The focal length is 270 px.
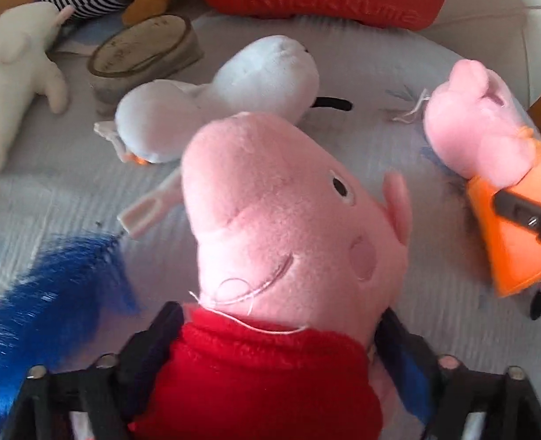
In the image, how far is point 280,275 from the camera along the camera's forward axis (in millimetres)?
78

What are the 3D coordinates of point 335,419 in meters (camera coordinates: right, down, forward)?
(0.019, 0.059, 0.063)

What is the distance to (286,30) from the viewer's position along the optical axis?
241mm

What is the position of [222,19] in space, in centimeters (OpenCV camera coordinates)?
(-5.7, -23.3, 24.6)

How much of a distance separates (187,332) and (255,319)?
26 millimetres

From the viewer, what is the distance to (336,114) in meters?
0.196

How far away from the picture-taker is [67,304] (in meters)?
0.109

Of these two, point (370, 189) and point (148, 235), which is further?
point (370, 189)

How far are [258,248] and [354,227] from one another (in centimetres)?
3.4

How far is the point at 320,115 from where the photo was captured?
19.4cm

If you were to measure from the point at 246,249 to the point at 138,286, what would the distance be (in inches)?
3.82

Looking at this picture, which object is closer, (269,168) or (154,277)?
(269,168)

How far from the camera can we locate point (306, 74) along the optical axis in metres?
0.142

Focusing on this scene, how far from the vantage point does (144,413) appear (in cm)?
6.1

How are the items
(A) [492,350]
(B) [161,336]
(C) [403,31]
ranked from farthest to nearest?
(C) [403,31] > (A) [492,350] > (B) [161,336]

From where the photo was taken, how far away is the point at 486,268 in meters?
0.157

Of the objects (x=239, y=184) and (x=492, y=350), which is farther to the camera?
(x=492, y=350)

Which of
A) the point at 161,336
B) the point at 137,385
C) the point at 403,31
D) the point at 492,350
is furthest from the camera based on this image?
the point at 403,31

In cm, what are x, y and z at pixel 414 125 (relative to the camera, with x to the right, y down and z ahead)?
(12.4, -8.4, 20.0)

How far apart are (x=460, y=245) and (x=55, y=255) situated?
0.259 m

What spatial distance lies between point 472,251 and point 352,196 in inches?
5.63

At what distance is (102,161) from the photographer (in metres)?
0.169

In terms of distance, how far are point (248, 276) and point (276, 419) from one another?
0.043 m
